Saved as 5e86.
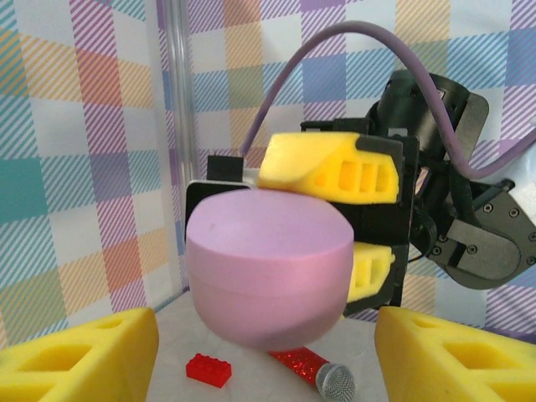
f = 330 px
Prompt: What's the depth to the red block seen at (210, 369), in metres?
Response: 0.487 m.

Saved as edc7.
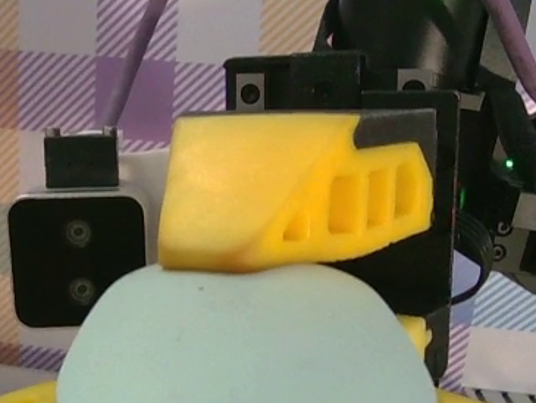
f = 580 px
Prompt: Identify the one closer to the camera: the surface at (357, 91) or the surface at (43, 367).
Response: The surface at (357, 91).

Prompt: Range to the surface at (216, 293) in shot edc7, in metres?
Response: 0.074 m.

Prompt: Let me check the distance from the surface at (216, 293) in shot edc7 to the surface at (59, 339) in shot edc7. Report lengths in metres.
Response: 0.680 m.

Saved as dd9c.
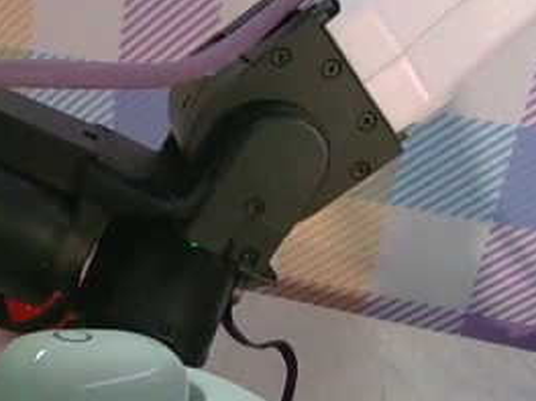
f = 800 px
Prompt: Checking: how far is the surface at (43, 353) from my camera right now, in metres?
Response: 0.079 m.

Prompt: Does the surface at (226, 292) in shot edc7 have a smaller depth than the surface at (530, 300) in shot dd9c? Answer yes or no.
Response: Yes.

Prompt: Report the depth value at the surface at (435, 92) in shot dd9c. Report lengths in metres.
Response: 0.286 m.

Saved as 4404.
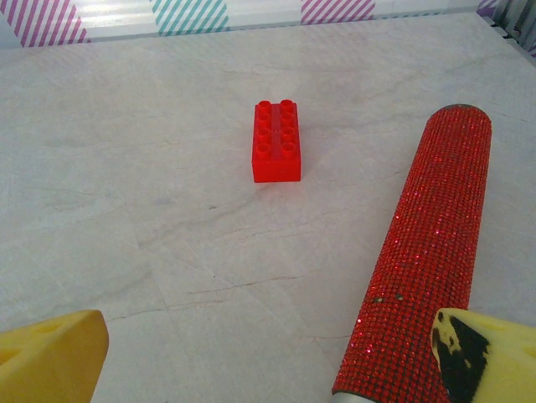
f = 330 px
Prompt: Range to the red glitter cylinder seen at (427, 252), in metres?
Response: 0.144 m.

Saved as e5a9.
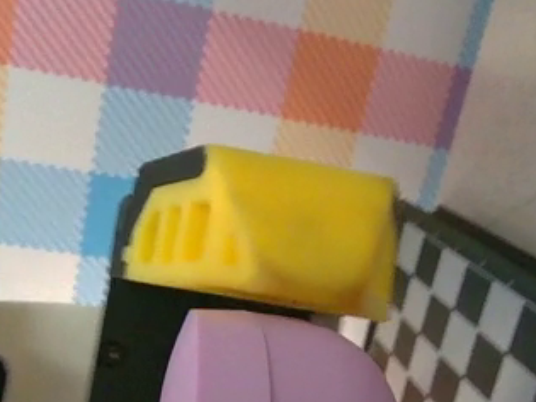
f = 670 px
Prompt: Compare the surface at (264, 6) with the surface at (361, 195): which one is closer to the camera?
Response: The surface at (361, 195).

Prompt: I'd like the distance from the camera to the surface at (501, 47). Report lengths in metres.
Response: 0.610 m.

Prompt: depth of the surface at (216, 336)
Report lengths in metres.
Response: 0.073 m.

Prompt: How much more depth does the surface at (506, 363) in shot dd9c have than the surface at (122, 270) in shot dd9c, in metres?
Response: 0.378 m.

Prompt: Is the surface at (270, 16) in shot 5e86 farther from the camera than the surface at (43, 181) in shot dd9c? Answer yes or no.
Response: Yes.

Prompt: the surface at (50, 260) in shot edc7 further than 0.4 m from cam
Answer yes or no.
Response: No.

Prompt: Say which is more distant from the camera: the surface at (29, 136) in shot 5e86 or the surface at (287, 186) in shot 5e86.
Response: The surface at (29, 136) in shot 5e86.

